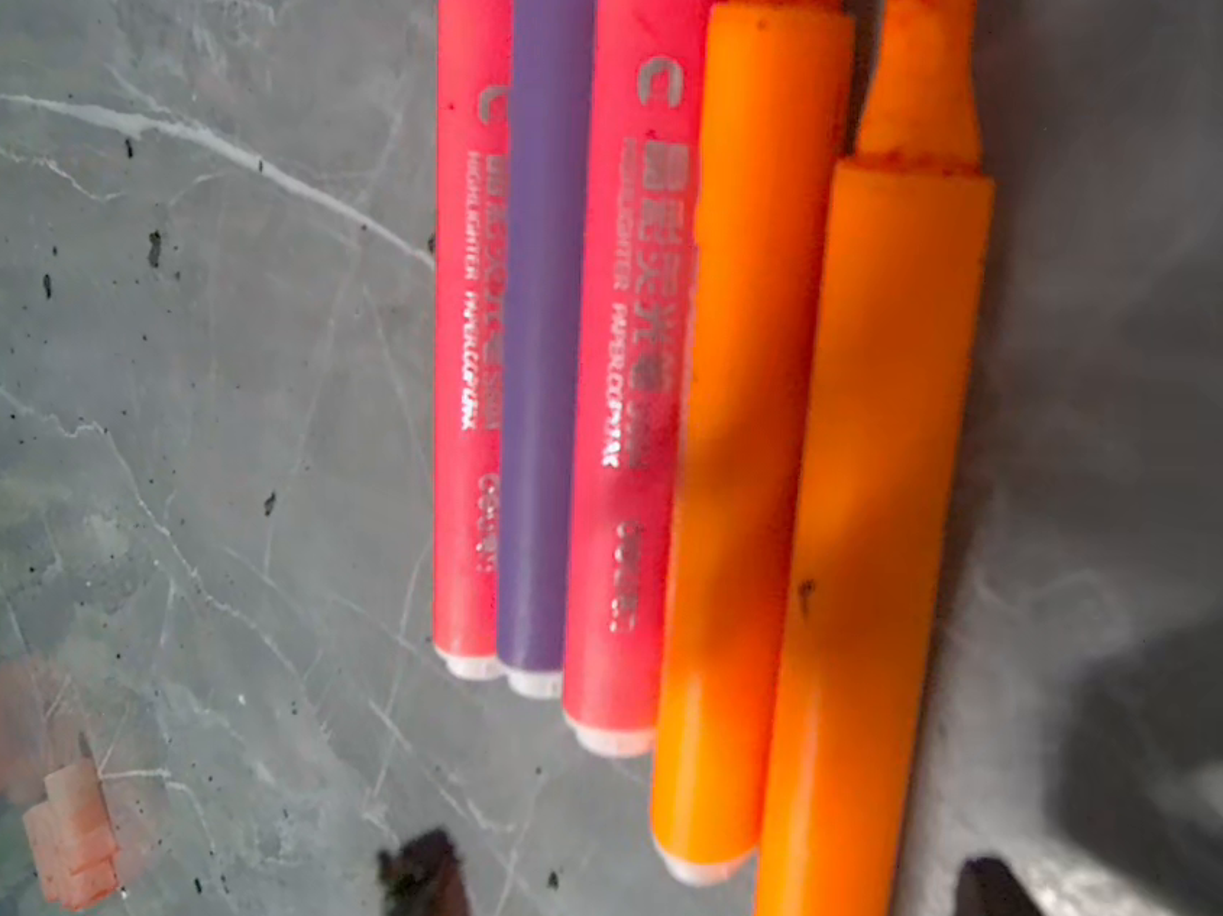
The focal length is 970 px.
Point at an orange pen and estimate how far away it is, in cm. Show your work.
Pixel: (906, 216)
Endpoints: (803, 440), (953, 460)
Size in the image = sqrt((953 - 803)^2 + (460 - 440)^2) = 151 px
Actual size ≈ 1.5 cm
Distance from the camera = focal length * actual size / size in the image = 970 * 1.5 / 151 = 9.6 cm
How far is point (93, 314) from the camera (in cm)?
29.0
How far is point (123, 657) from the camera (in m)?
0.33
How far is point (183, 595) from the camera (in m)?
0.28
